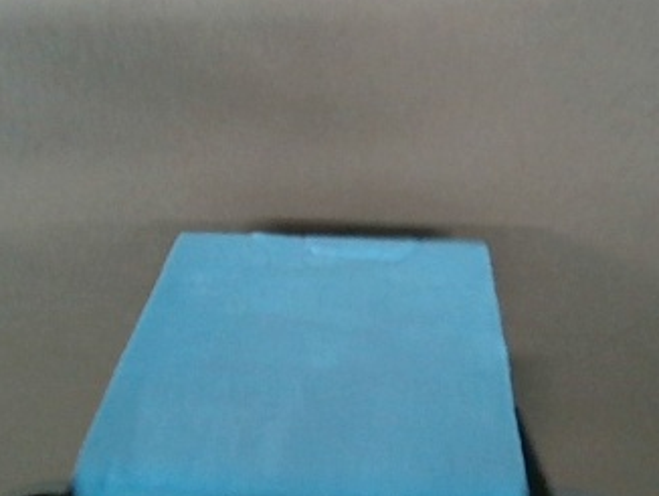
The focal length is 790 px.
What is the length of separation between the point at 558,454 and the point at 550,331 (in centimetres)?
3.7

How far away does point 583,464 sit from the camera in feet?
0.678

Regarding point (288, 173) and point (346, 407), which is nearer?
point (346, 407)

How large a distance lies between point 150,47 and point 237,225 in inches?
1.78

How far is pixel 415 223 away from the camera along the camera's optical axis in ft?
0.596

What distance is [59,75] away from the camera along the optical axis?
173 mm

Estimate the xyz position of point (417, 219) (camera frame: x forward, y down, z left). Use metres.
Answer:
(0.181, -0.007, -0.020)

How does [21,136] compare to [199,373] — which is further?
[21,136]

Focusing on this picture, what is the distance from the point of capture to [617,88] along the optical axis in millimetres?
163

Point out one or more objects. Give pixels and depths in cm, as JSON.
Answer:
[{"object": "sky-blue block", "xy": [306, 409], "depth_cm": 13.3}]

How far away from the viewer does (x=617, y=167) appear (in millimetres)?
171

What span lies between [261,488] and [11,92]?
108mm

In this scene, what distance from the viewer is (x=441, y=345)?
0.145m

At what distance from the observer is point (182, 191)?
7.17 inches

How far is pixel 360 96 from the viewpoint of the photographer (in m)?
0.169

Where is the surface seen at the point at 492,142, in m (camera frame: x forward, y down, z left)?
(0.171, -0.023, -0.036)

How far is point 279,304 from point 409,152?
0.046 metres

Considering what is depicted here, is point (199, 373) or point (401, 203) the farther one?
point (401, 203)
